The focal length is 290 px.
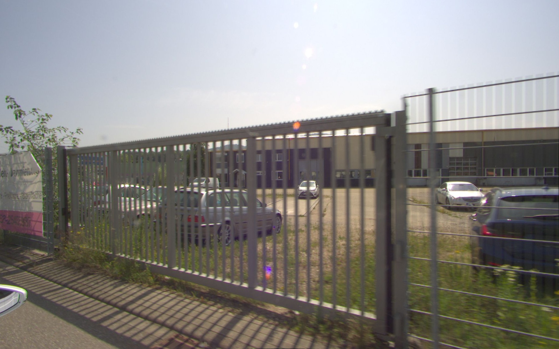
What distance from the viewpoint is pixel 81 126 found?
23.4ft

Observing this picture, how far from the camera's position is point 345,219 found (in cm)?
1322

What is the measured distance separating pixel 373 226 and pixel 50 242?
9.95m

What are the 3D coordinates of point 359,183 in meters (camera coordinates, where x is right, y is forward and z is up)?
(13.12, 47.34, -0.68)

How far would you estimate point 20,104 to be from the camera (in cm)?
642

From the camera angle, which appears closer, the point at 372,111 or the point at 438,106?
the point at 438,106

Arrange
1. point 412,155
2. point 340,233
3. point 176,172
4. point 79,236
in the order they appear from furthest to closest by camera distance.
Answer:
point 340,233 → point 79,236 → point 176,172 → point 412,155

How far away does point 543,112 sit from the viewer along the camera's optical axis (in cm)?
175

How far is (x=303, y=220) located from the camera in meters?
12.8

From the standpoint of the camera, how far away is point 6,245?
662 cm

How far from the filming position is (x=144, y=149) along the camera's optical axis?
4.48m

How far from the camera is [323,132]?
2916 millimetres

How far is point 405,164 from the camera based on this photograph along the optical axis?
2500 millimetres

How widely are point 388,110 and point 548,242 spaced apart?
2.77m

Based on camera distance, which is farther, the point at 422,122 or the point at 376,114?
the point at 376,114

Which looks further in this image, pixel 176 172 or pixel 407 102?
pixel 176 172

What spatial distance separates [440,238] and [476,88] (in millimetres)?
7370

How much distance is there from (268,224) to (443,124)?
285 inches

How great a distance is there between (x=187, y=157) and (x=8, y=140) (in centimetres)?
571

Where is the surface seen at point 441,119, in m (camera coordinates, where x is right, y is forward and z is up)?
(1.17, 2.08, 0.42)

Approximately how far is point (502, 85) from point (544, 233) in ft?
8.49

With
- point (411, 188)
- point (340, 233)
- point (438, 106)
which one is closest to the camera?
point (438, 106)

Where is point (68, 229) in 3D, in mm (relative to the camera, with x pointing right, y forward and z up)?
(-3875, 5245, -869)
